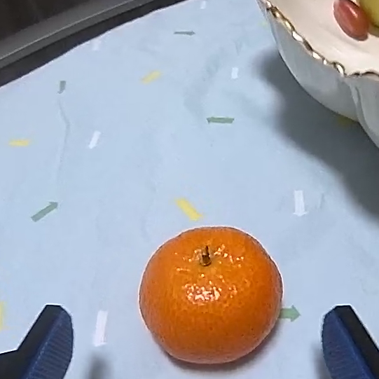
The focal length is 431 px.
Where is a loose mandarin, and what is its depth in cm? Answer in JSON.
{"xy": [211, 293], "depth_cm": 12.5}
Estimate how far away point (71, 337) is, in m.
0.114
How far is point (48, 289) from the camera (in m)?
0.170
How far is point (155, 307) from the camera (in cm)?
12.8
